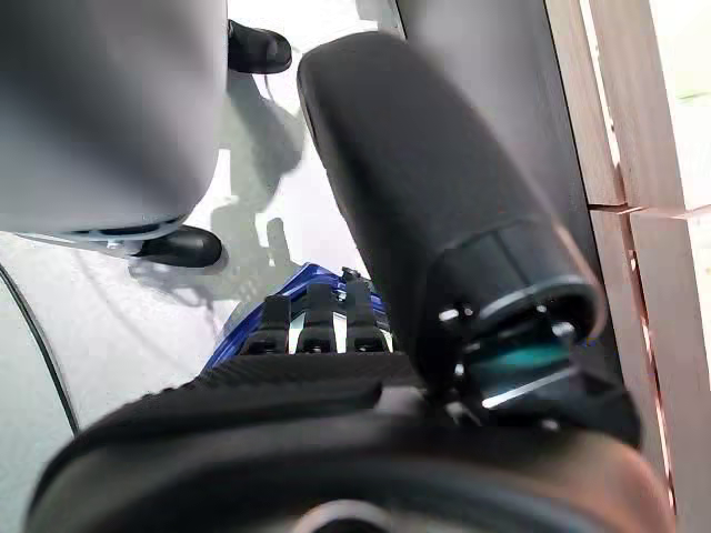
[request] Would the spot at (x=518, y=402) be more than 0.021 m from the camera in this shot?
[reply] yep
